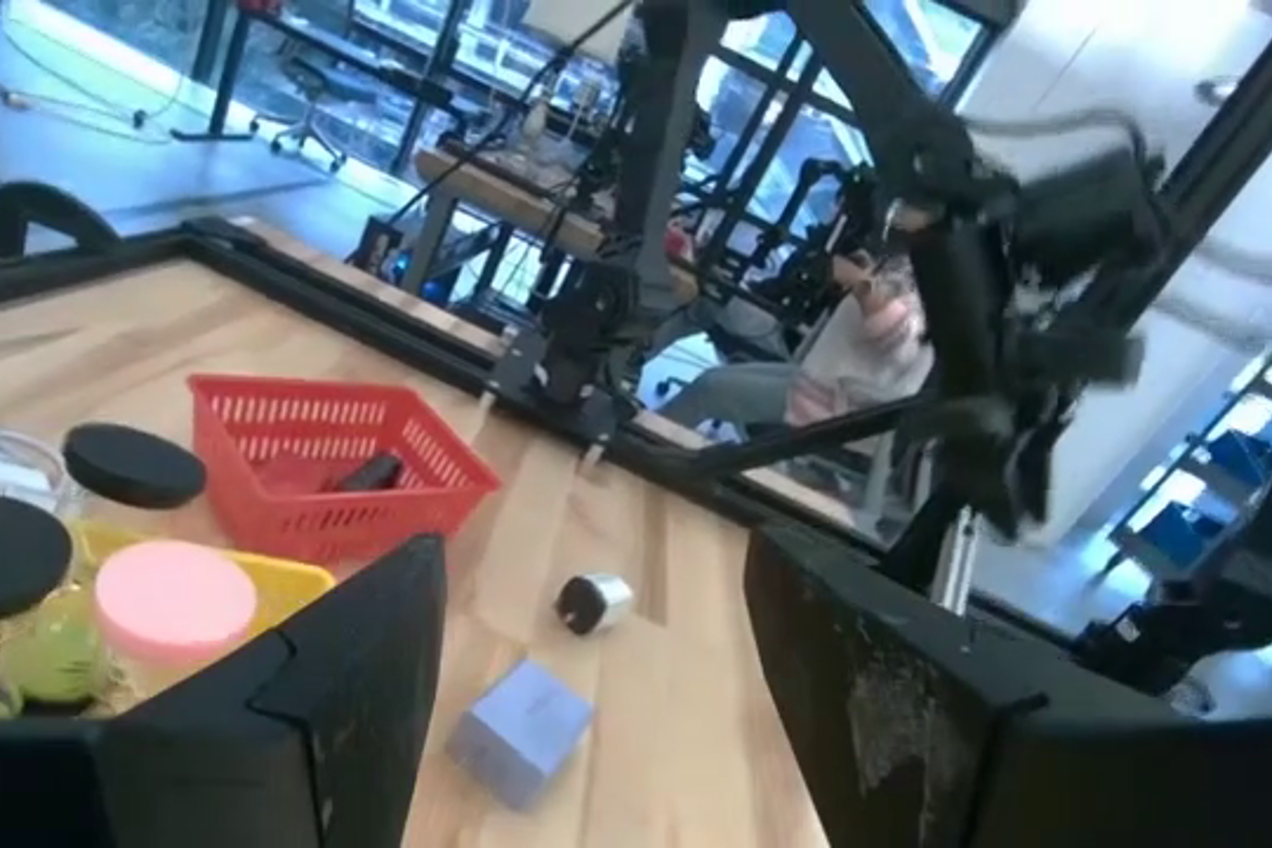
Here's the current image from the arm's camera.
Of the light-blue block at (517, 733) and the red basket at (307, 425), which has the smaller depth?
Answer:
the light-blue block
